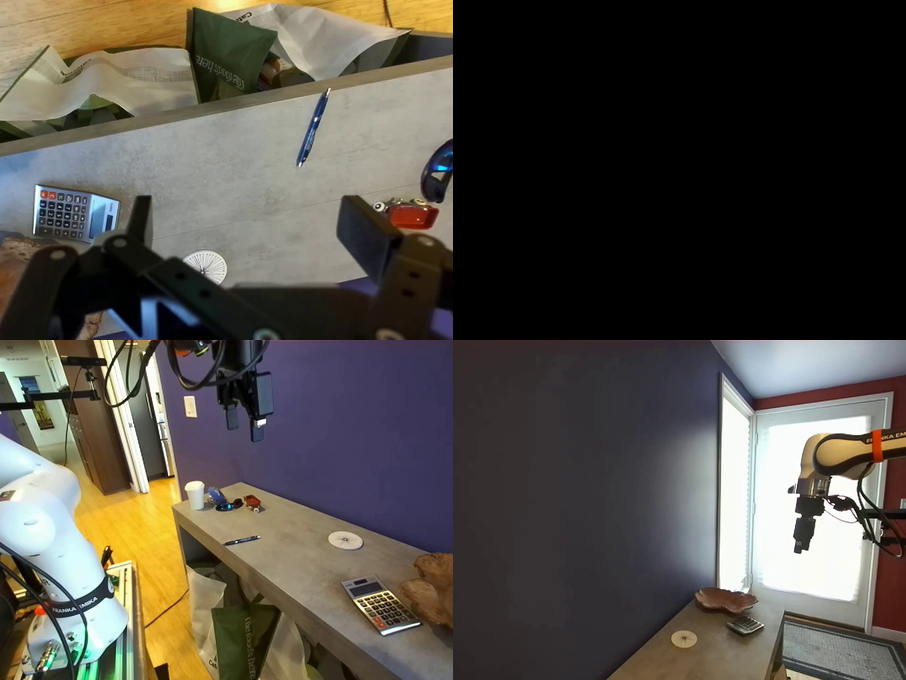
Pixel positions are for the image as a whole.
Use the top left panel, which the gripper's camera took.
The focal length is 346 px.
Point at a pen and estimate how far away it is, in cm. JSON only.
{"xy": [313, 127], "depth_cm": 60.5}
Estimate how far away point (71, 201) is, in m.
0.608
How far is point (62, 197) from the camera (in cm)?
60.4
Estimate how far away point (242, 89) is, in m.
0.975
